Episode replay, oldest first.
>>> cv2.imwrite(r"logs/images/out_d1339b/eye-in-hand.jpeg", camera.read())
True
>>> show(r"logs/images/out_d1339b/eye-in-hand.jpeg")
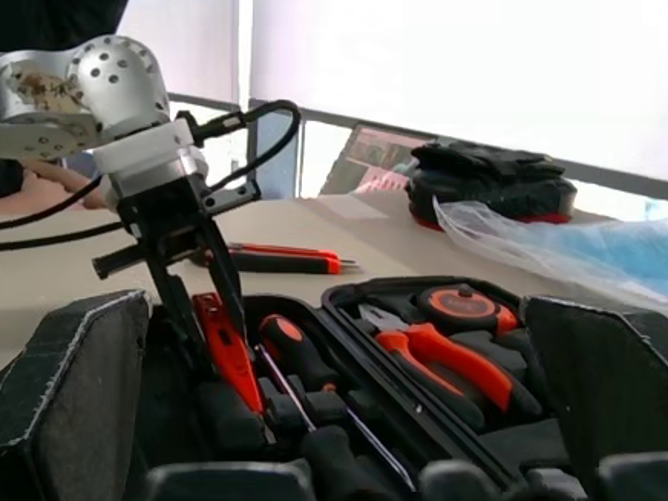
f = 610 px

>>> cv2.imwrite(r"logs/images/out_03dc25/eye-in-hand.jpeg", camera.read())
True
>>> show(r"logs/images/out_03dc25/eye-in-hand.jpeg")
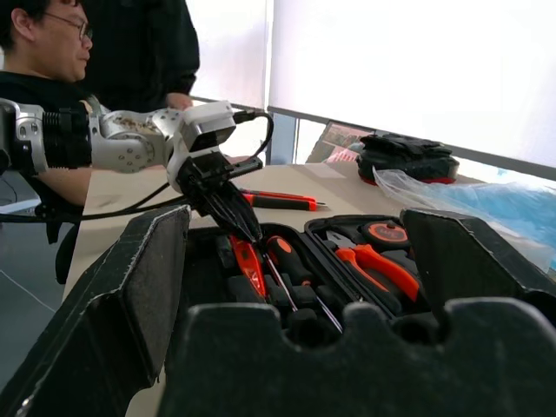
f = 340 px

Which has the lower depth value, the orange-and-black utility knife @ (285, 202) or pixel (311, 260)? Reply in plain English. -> Measured from the camera, the closer of the orange-and-black utility knife @ (285, 202) and pixel (311, 260) is pixel (311, 260).
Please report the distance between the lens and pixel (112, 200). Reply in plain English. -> Looking through the camera, pixel (112, 200) is about 19.6 in away.
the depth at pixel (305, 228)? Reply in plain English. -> The distance between the camera and pixel (305, 228) comes out to 15.0 in.
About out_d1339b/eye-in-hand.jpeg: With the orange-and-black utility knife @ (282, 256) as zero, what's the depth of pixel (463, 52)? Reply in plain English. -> Depth-wise, pixel (463, 52) exceeds the orange-and-black utility knife @ (282, 256) by 22.1 in.
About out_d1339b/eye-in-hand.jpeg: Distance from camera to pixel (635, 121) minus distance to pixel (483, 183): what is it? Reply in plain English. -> The depth of pixel (635, 121) exceeds that of pixel (483, 183) by 7.6 in.
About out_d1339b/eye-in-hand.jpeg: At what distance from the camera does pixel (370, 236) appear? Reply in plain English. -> Pixel (370, 236) appears at a camera distance of 26.1 in.
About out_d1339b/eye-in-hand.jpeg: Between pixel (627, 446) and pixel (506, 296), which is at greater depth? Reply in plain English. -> As for pixel (627, 446) and pixel (506, 296), the farther away is pixel (506, 296).
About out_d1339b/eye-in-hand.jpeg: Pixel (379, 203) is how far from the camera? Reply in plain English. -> Along the camera's viewing axis, pixel (379, 203) is 31.6 in out.
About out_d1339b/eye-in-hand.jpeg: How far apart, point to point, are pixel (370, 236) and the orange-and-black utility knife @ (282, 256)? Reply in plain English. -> The segment joining pixel (370, 236) and the orange-and-black utility knife @ (282, 256) has a length of 6.1 in.
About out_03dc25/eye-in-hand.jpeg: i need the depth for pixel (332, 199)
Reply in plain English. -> Seen from the camera, pixel (332, 199) lies at a depth of 22.5 in.
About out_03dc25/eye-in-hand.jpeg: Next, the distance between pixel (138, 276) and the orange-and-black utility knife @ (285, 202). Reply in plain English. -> Pixel (138, 276) and the orange-and-black utility knife @ (285, 202) sit about 18.0 in from each other.
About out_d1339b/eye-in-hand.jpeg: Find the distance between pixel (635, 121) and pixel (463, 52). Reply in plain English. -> The vector from pixel (635, 121) to pixel (463, 52) has a length of 12.9 in.
